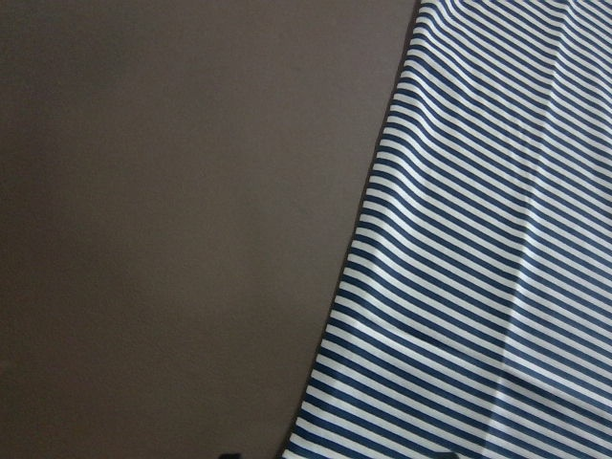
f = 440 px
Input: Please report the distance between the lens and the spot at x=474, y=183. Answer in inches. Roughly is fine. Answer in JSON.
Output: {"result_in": 9}
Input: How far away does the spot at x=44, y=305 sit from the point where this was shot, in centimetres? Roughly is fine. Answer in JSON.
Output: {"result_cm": 17}
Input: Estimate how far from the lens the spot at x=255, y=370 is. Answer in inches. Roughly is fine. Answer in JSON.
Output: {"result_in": 7}
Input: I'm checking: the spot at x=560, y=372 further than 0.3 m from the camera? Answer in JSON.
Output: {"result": false}
